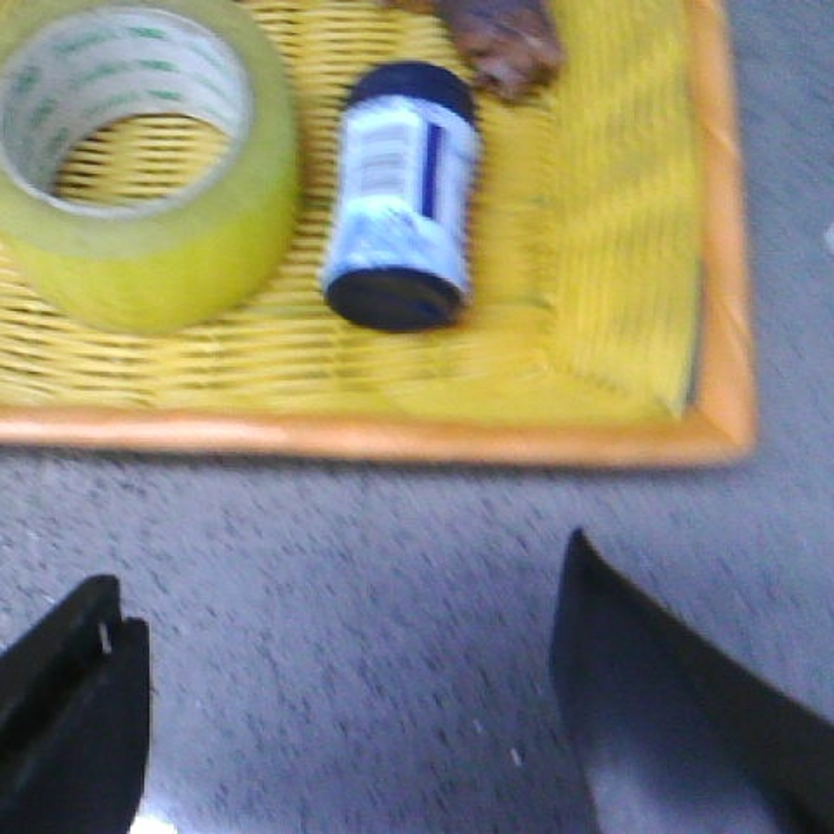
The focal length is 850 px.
The side of the gripper that the yellow basket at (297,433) is on is the left.
Getting the fingertips onto the white label requires moving 0.018 meters right, 0.037 meters up and 0.173 meters forward.
I need to move sideways to line up with the tape, and the move is 0.078 meters left.
In the pointing direction, the distance still to close between the jaws and the tape is 0.239 meters.
The remaining forward travel before the fingers are even with the yellow basket is 0.107 meters.
